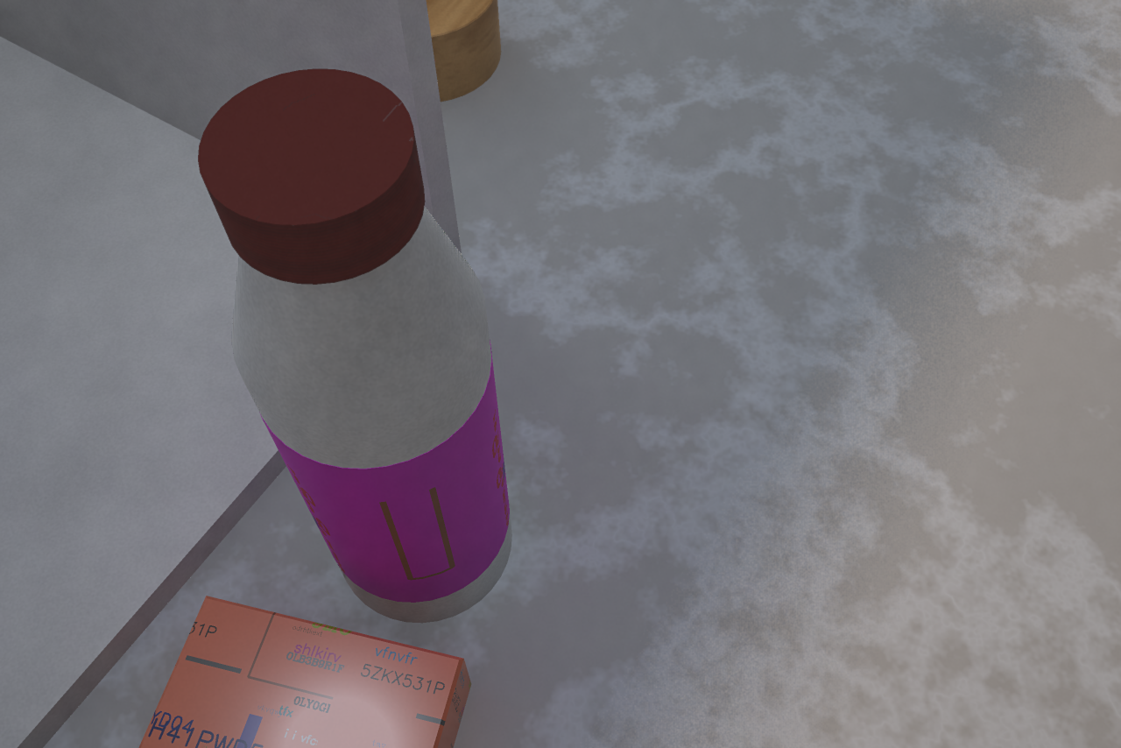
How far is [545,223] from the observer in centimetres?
31.7

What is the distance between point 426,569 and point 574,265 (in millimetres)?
119

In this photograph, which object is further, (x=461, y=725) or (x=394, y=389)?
(x=461, y=725)

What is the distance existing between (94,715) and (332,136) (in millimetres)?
167

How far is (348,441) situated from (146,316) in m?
0.146

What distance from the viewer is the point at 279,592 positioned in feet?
0.835

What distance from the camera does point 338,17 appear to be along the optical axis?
23.6 centimetres

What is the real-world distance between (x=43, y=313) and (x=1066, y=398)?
0.288 m

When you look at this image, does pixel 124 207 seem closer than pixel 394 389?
No

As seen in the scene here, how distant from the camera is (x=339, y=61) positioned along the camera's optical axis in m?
0.249

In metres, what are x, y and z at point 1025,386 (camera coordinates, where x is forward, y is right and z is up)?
(0.285, 0.130, -0.004)

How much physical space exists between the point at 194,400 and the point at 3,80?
152 mm

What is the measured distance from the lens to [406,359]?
0.532 ft

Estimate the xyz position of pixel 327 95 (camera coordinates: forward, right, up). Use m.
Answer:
(0.148, -0.034, 0.040)

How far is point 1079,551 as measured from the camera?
259 millimetres

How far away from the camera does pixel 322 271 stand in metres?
0.144

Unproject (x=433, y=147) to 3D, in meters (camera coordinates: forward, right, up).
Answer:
(0.261, -0.033, 0.058)

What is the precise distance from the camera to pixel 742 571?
10.10 inches

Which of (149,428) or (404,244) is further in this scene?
(149,428)

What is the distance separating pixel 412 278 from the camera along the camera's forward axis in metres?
0.156

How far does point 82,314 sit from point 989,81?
0.300 m

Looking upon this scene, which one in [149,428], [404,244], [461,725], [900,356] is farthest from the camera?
[900,356]

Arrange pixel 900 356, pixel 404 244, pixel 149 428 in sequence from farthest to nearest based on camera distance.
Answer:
pixel 900 356 → pixel 149 428 → pixel 404 244
